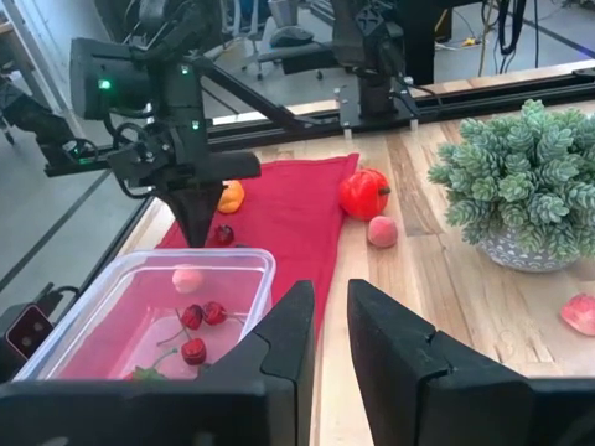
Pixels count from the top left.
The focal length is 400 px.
Is point 63,191 or is point 185,145 the farther one from the camera? Reply in plain English.
Answer: As for point 63,191 and point 185,145, the farther away is point 63,191.
Distance of point 340,237 from the lens? Reply in plain English.
Answer: Point 340,237 appears at a camera distance of 464 mm.
how far past point 179,247 is point 351,149, depth-wise
Reply in plain English.
Answer: Relative to the camera, point 351,149 is deeper than point 179,247 by 135 mm.
Report the depth value at point 1,379. Reply in plain English.
Answer: The distance between the lens and point 1,379 is 364 mm.
Checking: how far is point 127,129 from my camera right now? Reply in plain English.
Answer: The distance from the camera to point 127,129 is 418 mm.
What's the length of the vector from point 340,237 to point 351,149? Reply in plain English.
Answer: Measured point to point, point 340,237 and point 351,149 are 221 mm apart.
